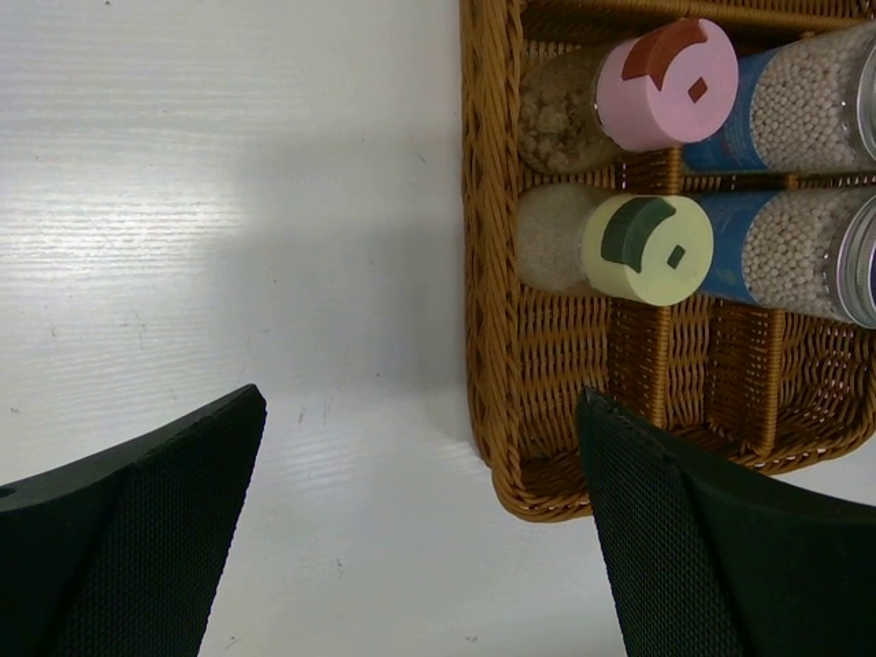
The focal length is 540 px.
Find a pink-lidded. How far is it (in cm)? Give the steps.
Position in the image: (667, 85)
Edge pixels: (595, 97), (738, 72)
Apparent size = sqrt((738 - 595)^2 + (97 - 72)^2) = 145 px
True size: about 5.7 cm
Depth = focal length * true size / apparent size = 540 * 5.7 / 145 = 21.2 cm
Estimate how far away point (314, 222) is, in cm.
29.1
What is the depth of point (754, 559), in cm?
6.5
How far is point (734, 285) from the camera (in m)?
0.272
